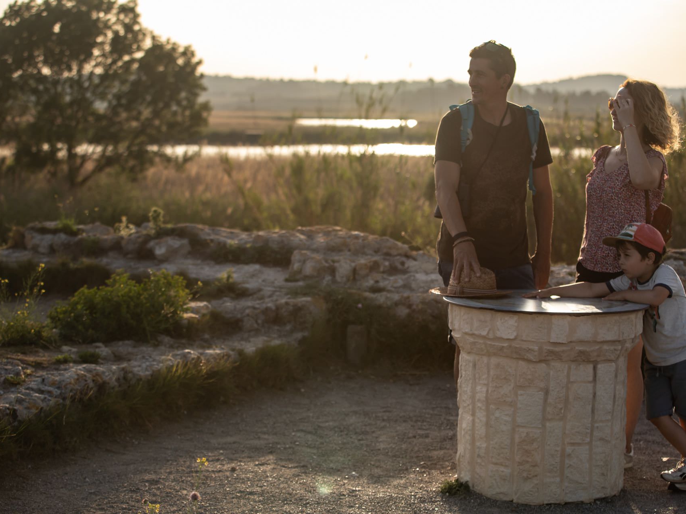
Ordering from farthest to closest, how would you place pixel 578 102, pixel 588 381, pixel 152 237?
pixel 578 102
pixel 152 237
pixel 588 381

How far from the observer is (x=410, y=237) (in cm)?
949

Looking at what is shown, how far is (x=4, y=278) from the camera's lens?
7.94m

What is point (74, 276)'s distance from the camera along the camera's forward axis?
26.0 feet

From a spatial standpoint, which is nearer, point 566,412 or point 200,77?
point 566,412

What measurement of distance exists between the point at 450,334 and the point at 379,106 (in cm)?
650

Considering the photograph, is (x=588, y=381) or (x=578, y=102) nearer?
(x=588, y=381)

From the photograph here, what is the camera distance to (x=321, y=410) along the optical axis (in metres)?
5.67

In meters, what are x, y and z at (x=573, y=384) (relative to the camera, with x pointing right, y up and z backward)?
(1.07, -0.59, -3.62)

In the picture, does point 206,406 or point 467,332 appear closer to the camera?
point 467,332

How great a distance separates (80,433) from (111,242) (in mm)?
4152

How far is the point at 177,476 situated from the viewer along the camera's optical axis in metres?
4.33

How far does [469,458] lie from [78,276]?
17.3 ft

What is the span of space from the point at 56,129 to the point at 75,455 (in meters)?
10.4

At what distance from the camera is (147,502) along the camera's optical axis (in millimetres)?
3641

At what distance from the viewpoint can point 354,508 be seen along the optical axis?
3.90m

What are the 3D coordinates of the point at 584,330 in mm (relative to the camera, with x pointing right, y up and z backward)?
(1085, -331, -3506)

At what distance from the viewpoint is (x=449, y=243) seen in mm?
4119

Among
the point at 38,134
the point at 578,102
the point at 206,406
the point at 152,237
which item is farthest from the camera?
the point at 38,134

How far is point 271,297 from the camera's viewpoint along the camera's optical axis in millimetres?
6978

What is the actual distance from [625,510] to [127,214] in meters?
9.84

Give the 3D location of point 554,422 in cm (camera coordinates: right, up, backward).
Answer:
(99, -77, -364)

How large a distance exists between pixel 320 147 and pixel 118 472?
21.9 feet
